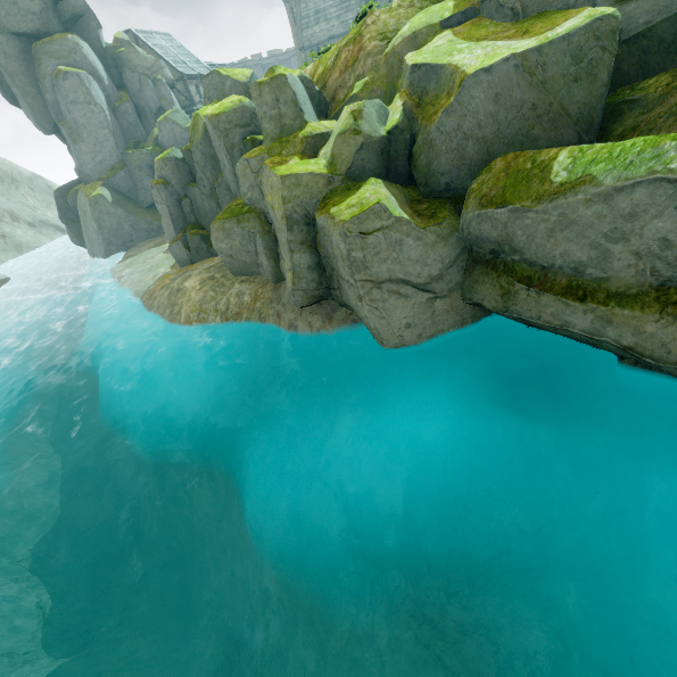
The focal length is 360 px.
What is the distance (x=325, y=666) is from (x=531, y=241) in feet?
38.0

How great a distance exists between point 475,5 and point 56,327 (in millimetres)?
39898

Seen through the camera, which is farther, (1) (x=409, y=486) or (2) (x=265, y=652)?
(2) (x=265, y=652)

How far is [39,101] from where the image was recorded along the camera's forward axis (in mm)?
32017

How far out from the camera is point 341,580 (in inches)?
381

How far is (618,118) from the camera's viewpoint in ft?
29.4

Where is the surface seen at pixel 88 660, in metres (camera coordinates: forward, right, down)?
(12.81, -8.56, 11.00)

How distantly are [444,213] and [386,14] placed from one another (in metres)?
9.70

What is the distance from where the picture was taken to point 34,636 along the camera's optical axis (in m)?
13.9

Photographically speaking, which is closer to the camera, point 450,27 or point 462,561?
point 462,561

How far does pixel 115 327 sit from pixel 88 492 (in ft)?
28.5

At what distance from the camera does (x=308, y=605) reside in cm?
1011

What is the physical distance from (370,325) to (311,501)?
5.22m

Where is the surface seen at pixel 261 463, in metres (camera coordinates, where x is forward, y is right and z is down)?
(11.60, -2.44, 3.93)

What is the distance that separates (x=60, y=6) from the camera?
102 feet

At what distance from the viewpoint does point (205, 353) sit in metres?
15.7

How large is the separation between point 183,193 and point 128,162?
18.4 meters

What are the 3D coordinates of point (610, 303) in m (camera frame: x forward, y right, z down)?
(7.22, 5.44, -0.71)

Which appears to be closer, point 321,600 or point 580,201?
point 580,201

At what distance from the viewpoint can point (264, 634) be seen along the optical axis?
11.2 meters

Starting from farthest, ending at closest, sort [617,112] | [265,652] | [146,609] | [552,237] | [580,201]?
[146,609] > [265,652] > [617,112] > [552,237] > [580,201]

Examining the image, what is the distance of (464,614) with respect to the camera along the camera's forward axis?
349 inches

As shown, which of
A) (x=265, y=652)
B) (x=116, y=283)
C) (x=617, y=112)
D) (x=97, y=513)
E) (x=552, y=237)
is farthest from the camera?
(x=116, y=283)
